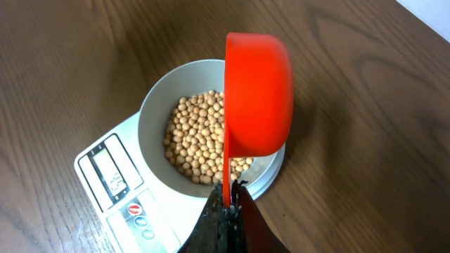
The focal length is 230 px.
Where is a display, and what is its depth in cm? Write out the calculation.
Pixel: (113, 178)
Endpoints: (99, 152), (120, 191)
Span in pixels = sqrt((120 - 99)^2 + (191 - 152)^2) = 44 px
Actual span: about 5.0 cm
Distance = focal length * actual span / span in pixels = 230 * 5.0 / 44 = 26.1 cm
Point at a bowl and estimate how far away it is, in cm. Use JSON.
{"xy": [195, 78], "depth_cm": 21.6}
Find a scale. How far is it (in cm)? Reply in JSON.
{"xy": [148, 213], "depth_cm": 23.0}
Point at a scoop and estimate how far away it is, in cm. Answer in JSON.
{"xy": [258, 71], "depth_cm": 9.4}
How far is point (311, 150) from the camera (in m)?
0.261
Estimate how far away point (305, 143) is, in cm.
26.4
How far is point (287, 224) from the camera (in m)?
0.240
